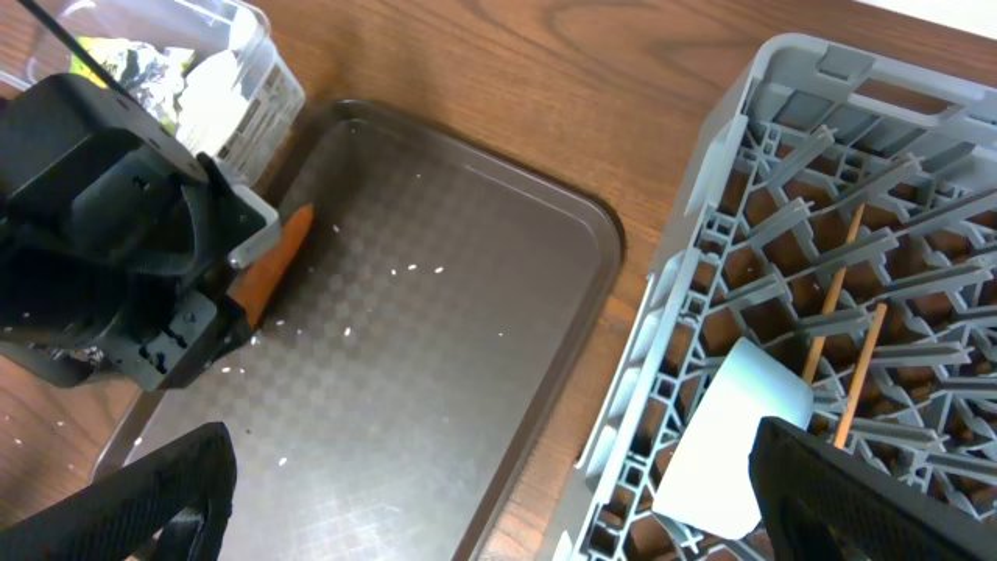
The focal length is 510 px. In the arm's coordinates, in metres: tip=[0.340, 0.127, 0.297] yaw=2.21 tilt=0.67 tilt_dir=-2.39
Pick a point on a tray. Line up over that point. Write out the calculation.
Tray: pixel (382, 396)
Spot straight below the gripper: (530, 417)
Gap right in the image: about -0.118 m
Gap up in the image: about 0.014 m
Image right, in the arm's axes = (cos(yaw), sin(yaw)) = (cos(2.21), sin(2.21)) = (-0.597, 0.803)
Image up, in the arm's axes = (-sin(yaw), cos(yaw)) = (-0.803, -0.597)
Move = gap right * image right + gap up * image up = -0.118 * (-0.597, 0.803) + 0.014 * (-0.803, -0.597) = (0.059, -0.103) m
Target = tip + move = (0.340, 0.127) + (0.059, -0.103) = (0.399, 0.024) m
Length of the move = sqrt(0.059^2 + (-0.103)^2) = 0.119 m
Already lined up (within 0.02 m)? 0.119 >= 0.02, so no
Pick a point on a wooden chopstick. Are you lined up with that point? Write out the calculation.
Wooden chopstick: pixel (880, 306)
Spot straight below the gripper: (530, 417)
Gap right in the image: about 0.249 m
Gap up in the image: about 0.079 m
Image right, in the arm's axes = (cos(yaw), sin(yaw)) = (cos(2.21), sin(2.21)) = (-0.597, 0.803)
Image up, in the arm's axes = (-sin(yaw), cos(yaw)) = (-0.803, -0.597)
Move = gap right * image right + gap up * image up = 0.249 * (-0.597, 0.803) + 0.079 * (-0.803, -0.597) = (-0.212, 0.153) m
Target = tip + move = (0.340, 0.127) + (-0.212, 0.153) = (0.128, 0.280) m
Length of the move = sqrt((-0.212)^2 + 0.153^2) = 0.261 m
Lined up (within 0.02 m)? 0.261 >= 0.02, so no
